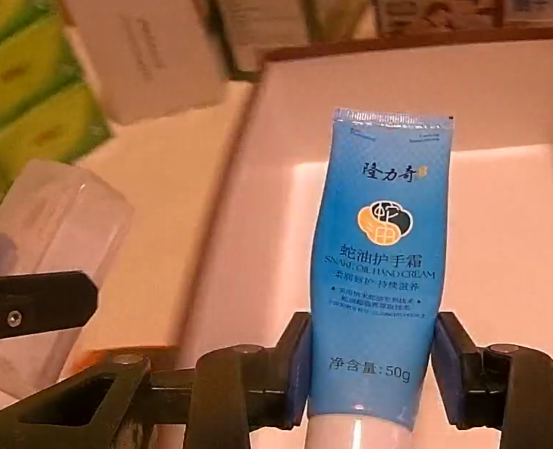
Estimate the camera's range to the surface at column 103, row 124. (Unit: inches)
23.0 inches
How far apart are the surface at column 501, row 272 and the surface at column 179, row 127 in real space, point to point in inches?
14.7 inches
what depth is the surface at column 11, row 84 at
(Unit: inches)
19.8 inches
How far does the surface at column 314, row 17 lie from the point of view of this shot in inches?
20.7 inches
